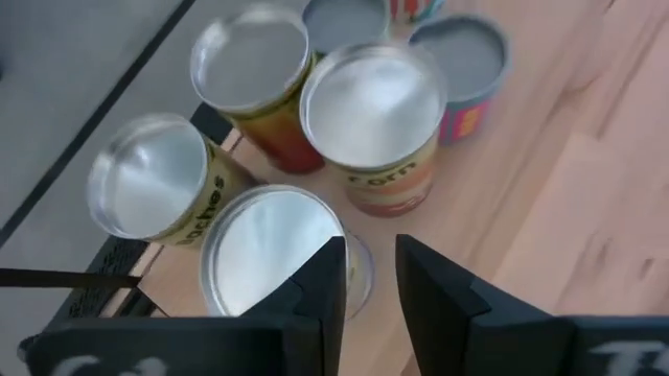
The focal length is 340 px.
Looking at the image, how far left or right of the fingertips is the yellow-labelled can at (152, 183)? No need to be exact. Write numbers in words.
one hundred four millimetres to the left
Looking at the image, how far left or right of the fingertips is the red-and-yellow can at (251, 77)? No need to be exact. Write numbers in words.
fifty-four millimetres to the left
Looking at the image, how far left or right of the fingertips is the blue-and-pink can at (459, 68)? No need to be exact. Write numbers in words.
sixty millimetres to the right
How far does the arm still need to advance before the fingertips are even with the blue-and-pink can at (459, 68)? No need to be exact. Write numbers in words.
one hundred twelve millimetres
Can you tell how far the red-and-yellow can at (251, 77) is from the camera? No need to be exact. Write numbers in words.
one hundred seventy-two millimetres
